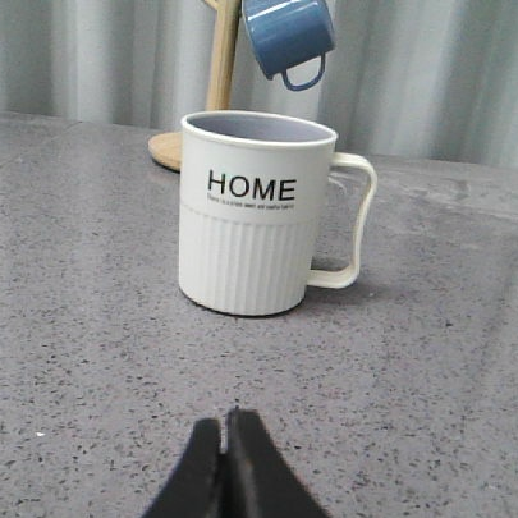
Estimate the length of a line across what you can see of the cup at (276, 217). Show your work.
Physical span: about 11.7 cm
Edges: (276, 314), (278, 116)
Span in pixels = sqrt((278 - 276)^2 + (314 - 116)^2) = 198 px
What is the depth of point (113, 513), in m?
0.210
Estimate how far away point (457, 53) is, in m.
0.710
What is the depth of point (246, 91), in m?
0.735
